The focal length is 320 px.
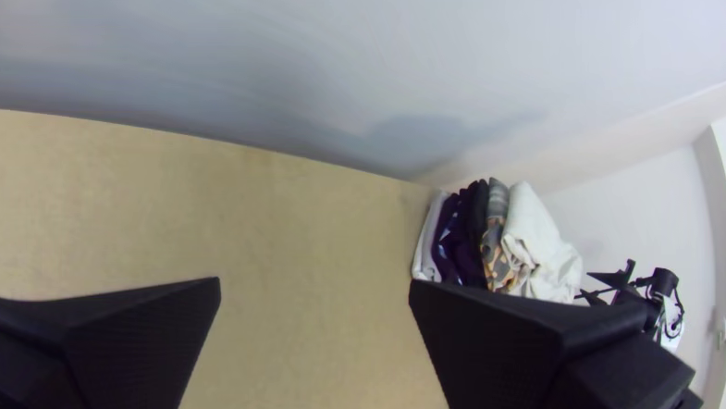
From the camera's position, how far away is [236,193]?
0.337m

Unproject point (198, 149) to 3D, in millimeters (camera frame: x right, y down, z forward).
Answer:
(-178, -61, 312)

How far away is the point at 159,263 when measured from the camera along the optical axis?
25.1cm

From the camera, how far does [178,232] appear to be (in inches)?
10.80

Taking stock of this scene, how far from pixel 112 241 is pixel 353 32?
0.371 metres

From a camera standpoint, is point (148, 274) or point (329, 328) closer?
point (148, 274)

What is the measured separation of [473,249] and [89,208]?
517mm

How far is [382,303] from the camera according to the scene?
48.0 cm

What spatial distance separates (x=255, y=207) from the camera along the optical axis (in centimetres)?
35.2

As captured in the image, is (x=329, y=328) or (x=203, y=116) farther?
(x=203, y=116)

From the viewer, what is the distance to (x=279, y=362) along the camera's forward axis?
0.320 m

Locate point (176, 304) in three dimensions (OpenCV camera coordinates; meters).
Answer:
(-0.047, 0.026, 0.069)

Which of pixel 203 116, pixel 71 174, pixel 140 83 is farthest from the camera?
pixel 203 116

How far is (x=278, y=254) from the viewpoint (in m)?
0.361

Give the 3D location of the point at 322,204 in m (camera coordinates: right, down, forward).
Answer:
(-0.056, -0.001, 0.435)

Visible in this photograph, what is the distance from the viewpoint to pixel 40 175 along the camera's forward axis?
172 mm

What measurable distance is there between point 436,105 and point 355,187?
0.252 metres

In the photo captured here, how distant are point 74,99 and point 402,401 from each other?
0.713 meters

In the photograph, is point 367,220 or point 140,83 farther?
point 367,220

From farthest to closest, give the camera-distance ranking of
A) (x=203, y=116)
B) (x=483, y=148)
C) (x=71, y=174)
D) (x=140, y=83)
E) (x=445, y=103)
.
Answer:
(x=483, y=148) → (x=445, y=103) → (x=203, y=116) → (x=140, y=83) → (x=71, y=174)

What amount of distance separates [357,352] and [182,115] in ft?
1.510

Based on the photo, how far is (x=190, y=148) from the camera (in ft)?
1.000

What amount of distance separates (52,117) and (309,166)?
0.333m
